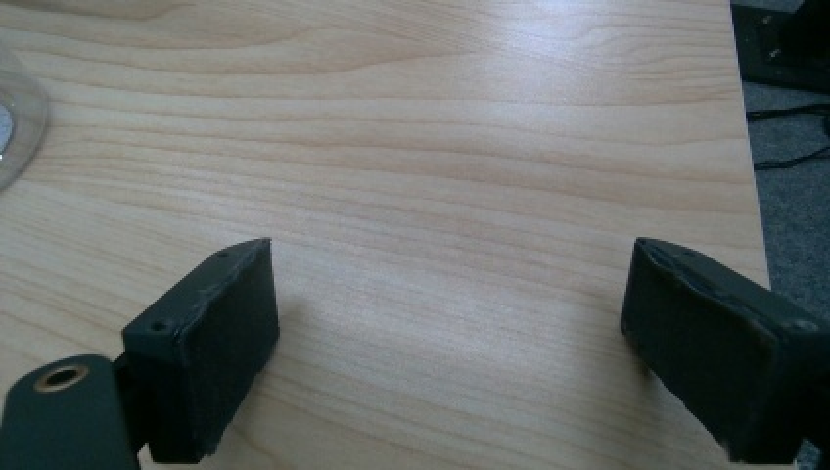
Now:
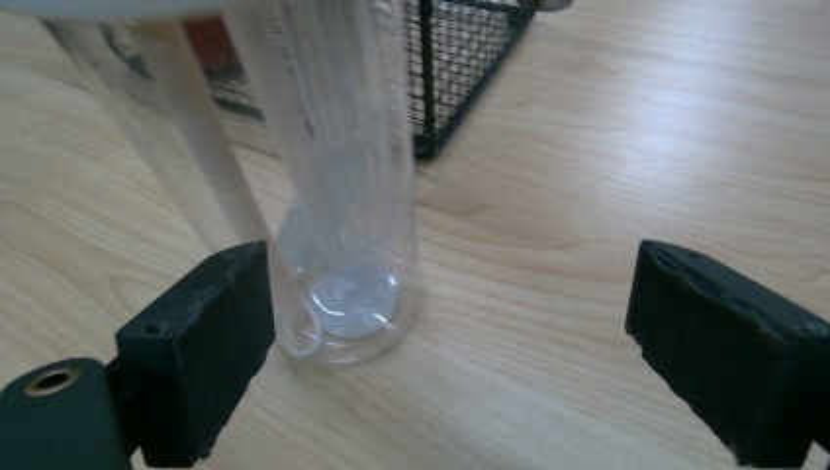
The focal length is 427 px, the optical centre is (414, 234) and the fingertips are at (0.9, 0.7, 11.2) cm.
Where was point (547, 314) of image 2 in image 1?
[235, 123]
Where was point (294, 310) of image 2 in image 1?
out of view
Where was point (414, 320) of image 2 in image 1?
[31, 160]
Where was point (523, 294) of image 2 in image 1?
[206, 104]
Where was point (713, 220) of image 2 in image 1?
out of view
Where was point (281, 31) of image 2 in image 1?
out of view
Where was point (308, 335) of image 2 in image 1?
out of view
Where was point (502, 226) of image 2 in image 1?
[194, 26]
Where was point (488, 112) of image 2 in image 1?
out of view
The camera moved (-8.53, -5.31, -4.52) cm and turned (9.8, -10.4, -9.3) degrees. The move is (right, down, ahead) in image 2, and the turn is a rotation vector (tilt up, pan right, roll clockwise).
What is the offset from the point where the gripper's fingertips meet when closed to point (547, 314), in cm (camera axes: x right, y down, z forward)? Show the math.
Match in image 1: (235, 123)
Lens distortion: small
With the camera's turn undone = (235, 123) rotated by (-9.8, 10.4, 9.3) degrees = (337, 183)
Disparity in x = 337 − 547 = -210 px
Pixels from centre = 337 − 414 = -77 px
Depth = (focal length × move right − pixels from centre × move ahead) ÷ disparity = (427 × (-8.53) − (-77) × (-4.52)) ÷ (-210) = (-3642.31 − 348.04) ÷ (-210) = -3990.35 ÷ (-210) = 19.0 cm
Right of the camera = (x − centre x) × depth ÷ focal length = (547 − 414) × 19.0 ÷ 427 = 5.9 cm
Down from the camera = (y − centre y) × depth ÷ focal length = (314 − 234) × 19.0 ÷ 427 = 3.6 cm
Offset = (right, down, depth) − fingertips = (5.9, 3.6, 19.0) − (0.9, 0.7, 11.2) = (5.0, 2.9, 7.8) cm
Between the fingers? no
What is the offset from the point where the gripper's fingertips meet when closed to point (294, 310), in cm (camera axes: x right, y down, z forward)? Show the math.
Match in image 1: out of view, so can't triangulate
Estimated depth ≈ 18.3 cm
Right of the camera = (x − centre x) × depth ÷ focal length = (294 − 414) × 18.3 ÷ 427 = -5.1 cm
Down from the camera = (y − centre y) × depth ÷ focal length = (310 − 234) × 18.3 ÷ 427 = 3.3 cm
Offset = (right, down, depth) − fingertips = (-5.1, 3.3, 18.3) − (0.9, 0.7, 11.2) = (-6.0, 2.6, 7.1) cm
Between the fingers? no
